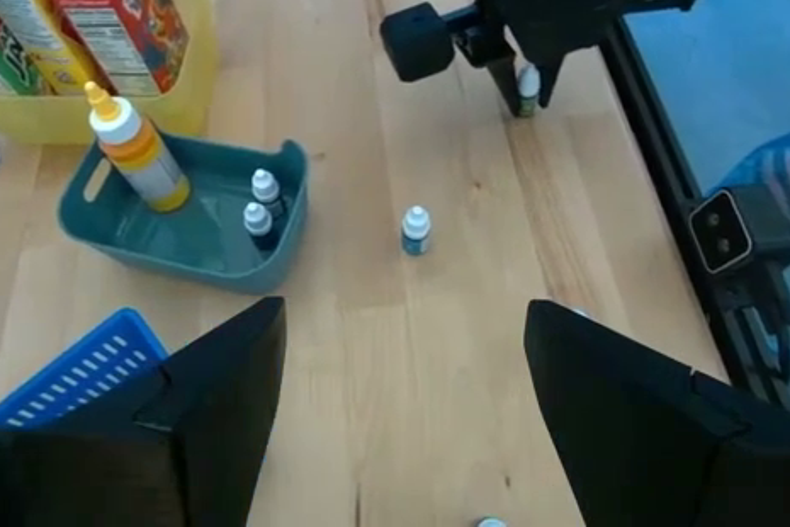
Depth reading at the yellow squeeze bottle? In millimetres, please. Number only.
346
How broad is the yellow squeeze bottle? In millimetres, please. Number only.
35
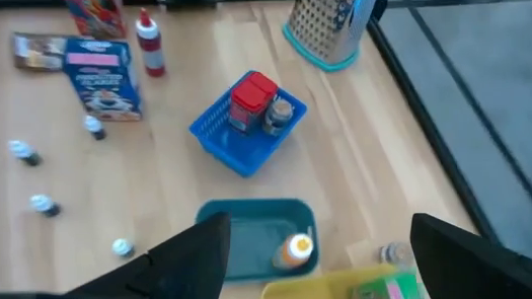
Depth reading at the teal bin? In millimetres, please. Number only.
486
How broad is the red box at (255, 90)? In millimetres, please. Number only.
55
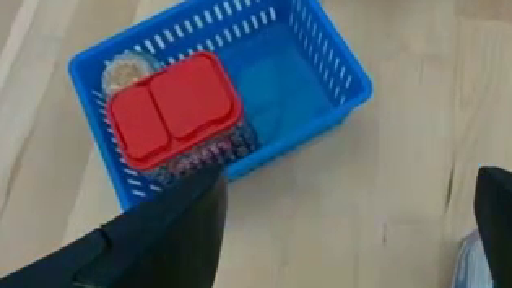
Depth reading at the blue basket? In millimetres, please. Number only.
366
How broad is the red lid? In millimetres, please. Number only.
63
